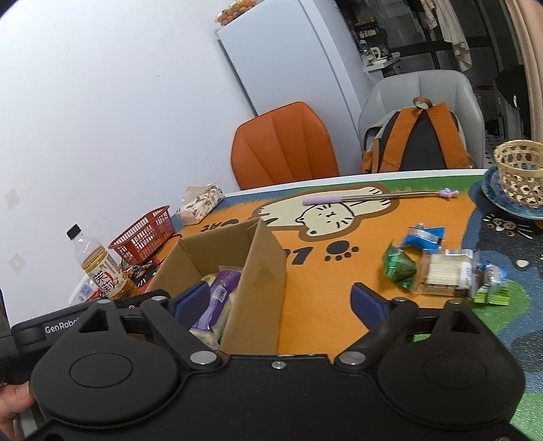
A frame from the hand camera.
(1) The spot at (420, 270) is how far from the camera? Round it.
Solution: 0.25 m
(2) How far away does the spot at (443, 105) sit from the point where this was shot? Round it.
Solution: 0.57 m
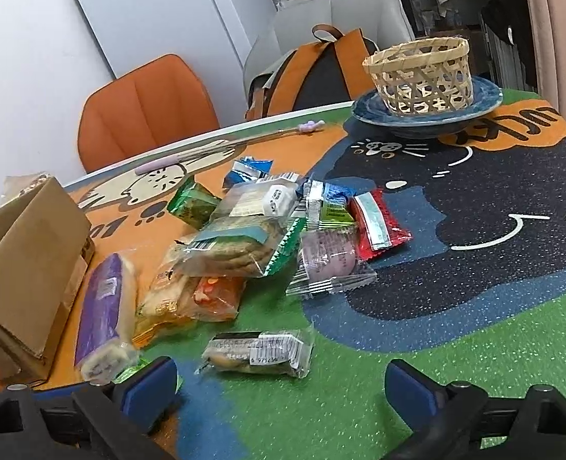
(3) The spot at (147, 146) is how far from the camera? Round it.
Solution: 1.20 m
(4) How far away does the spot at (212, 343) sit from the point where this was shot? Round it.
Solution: 0.20 m
